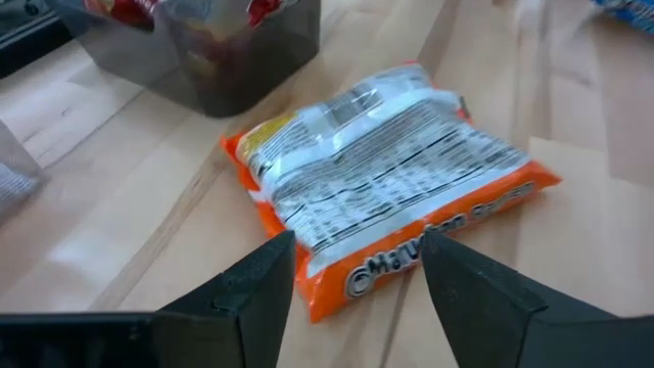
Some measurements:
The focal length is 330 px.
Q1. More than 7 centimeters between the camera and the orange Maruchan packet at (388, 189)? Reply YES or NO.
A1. YES

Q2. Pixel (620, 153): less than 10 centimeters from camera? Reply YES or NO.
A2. NO

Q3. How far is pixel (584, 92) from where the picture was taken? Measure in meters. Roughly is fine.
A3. 0.23 meters

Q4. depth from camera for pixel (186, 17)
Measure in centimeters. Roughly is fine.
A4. 19 centimeters

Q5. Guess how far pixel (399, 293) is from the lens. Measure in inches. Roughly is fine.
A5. 6 inches

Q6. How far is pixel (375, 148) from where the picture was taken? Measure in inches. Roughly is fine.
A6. 7 inches

